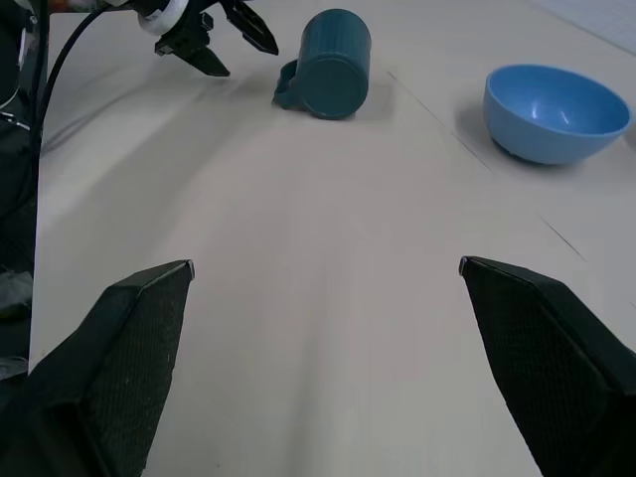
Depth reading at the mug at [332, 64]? 356 millimetres
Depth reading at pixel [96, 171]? 333 millimetres
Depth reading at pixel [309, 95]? 380 millimetres
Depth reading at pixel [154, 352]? 76 millimetres
